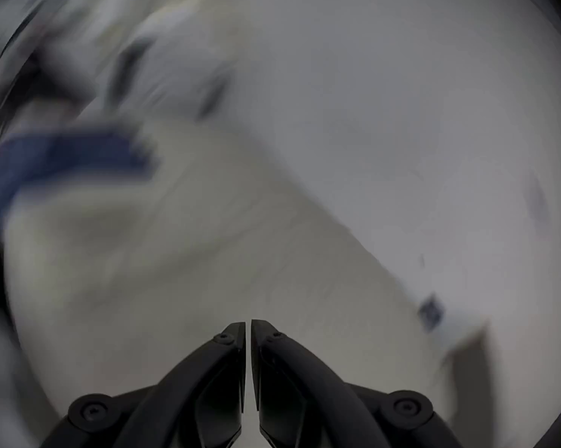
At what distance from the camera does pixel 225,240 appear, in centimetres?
40.0

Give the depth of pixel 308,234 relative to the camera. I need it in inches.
24.4

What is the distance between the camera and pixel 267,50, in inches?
35.8

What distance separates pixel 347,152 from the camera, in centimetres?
89.9

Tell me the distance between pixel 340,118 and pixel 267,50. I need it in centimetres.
56.3

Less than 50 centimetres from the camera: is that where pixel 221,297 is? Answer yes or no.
yes

